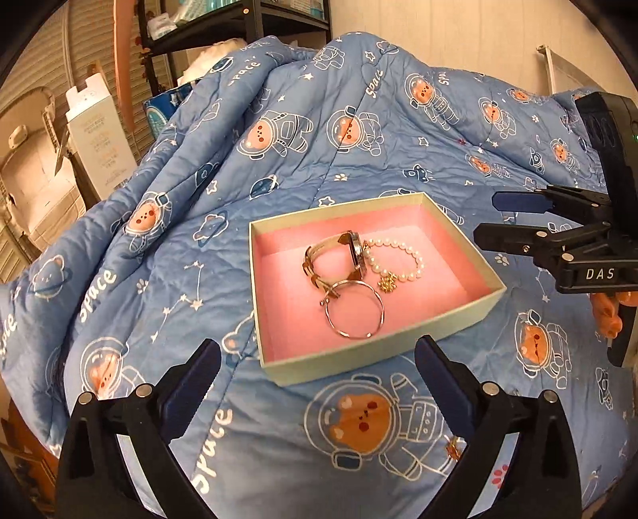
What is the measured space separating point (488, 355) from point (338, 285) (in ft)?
0.53

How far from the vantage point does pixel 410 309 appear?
0.709 feet

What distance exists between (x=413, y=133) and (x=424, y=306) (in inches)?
14.26

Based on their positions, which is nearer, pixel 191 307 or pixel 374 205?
pixel 191 307

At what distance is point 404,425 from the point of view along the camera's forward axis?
0.474 ft

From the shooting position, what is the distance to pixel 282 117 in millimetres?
308

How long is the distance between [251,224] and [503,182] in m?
0.49

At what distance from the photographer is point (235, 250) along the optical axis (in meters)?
0.28

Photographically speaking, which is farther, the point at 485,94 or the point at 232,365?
the point at 485,94

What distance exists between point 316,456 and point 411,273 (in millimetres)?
193

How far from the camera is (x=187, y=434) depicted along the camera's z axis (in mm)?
137

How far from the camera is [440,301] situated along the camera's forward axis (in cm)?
21.8

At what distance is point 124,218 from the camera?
0.25 m

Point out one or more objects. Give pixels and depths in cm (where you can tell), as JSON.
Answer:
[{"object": "thin metal hoop", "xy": [354, 309]}, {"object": "black shelf", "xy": [239, 24]}, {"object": "watch", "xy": [356, 255], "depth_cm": 22.4}, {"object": "gold charm", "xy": [385, 284], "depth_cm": 23.2}, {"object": "pearl bracelet", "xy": [403, 255]}, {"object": "blue astronaut-bear quilt", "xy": [278, 159], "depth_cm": 34.4}]

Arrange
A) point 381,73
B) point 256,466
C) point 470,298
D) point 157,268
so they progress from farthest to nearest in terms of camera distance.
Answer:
point 381,73 → point 157,268 → point 470,298 → point 256,466

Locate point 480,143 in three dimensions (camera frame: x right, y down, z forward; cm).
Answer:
(36.6, -28.2, 40.9)

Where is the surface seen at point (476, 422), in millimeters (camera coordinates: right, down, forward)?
(49, 47, 52)

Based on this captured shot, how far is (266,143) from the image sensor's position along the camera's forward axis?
0.32 metres
